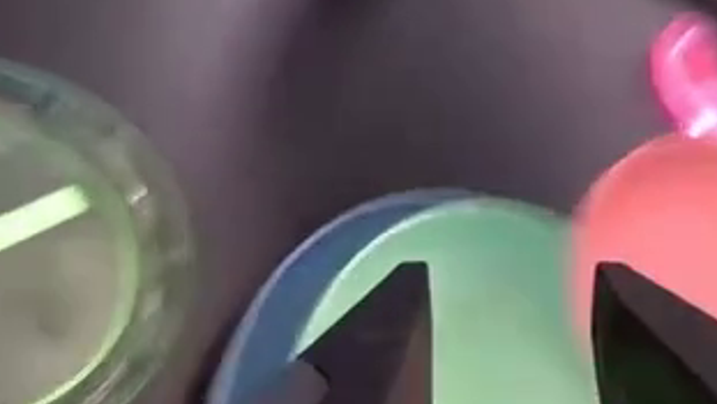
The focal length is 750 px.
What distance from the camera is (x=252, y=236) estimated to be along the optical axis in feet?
1.133

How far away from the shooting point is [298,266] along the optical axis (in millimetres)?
319

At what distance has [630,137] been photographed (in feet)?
1.743

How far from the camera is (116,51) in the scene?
0.359m

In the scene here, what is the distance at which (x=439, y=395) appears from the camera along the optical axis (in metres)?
0.342

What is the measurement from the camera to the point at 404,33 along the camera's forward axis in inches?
18.28

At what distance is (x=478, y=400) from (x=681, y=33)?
1.466 ft

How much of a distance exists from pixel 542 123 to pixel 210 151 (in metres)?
0.233

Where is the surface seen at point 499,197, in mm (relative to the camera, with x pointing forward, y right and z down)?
(434, 84, -3)

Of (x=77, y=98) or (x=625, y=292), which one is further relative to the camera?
(x=77, y=98)

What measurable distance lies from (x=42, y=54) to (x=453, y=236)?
19.9 centimetres

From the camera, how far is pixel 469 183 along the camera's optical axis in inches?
16.87

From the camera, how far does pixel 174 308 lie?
313 millimetres

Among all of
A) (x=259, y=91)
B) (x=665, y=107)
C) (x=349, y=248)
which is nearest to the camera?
(x=349, y=248)

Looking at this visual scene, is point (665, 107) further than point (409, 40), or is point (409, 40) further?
point (665, 107)

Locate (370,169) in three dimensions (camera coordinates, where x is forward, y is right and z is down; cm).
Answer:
(39.7, 0.7, -1.7)

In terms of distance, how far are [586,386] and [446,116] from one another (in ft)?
0.573

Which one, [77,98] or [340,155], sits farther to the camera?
[340,155]

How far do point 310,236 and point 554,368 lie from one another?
14.1 centimetres

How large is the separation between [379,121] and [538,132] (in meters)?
0.124

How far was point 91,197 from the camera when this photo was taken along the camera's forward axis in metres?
0.318

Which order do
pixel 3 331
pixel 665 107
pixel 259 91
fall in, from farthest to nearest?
pixel 665 107 → pixel 259 91 → pixel 3 331

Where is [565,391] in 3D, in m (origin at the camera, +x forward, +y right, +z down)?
(0.371, 0.106, 0.096)
